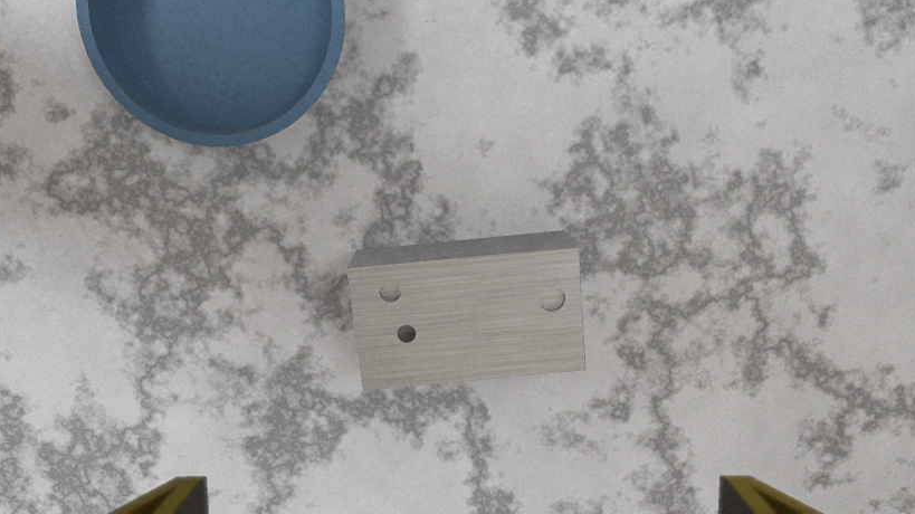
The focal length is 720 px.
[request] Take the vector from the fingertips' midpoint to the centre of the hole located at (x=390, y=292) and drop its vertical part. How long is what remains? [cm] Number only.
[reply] 3
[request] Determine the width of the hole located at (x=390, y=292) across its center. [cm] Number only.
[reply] 1
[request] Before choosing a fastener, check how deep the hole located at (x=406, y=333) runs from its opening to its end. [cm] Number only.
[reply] 1
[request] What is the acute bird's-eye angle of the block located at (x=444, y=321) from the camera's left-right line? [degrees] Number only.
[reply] 5
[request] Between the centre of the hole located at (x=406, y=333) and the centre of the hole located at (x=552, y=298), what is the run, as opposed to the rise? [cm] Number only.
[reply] 6
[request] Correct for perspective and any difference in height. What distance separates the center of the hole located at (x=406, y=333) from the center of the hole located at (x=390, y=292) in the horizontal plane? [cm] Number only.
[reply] 2
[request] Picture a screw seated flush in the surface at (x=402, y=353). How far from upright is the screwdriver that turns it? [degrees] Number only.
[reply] 0
